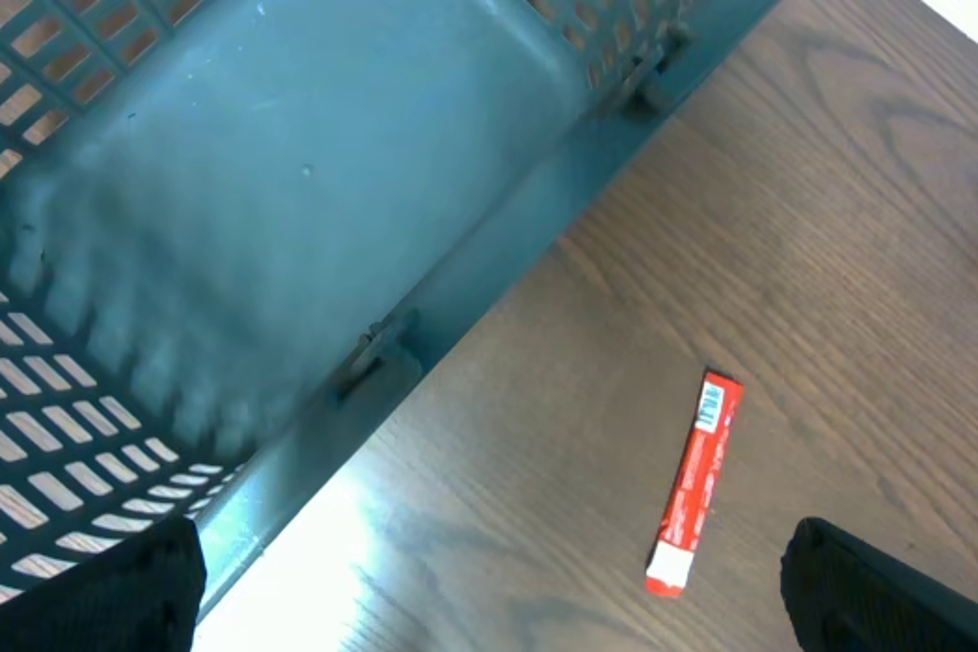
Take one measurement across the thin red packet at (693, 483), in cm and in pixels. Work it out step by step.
Physical size ≈ 16.1 cm
Opposite edges: (660, 595), (726, 378)
Size in the image = √((726 - 660)² + (595 - 378)²) = 227 px
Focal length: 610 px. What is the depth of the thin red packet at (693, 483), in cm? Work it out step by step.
Depth = focal length · physical size / size in the image = 610 · 16.1 / 227 = 43.3 cm
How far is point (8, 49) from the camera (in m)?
0.330
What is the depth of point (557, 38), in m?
0.436
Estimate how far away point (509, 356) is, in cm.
42.5
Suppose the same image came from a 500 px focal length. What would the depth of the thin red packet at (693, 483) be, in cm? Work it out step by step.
Depth = focal length · physical size / size in the image = 500 · 16.1 / 227 = 35.5 cm
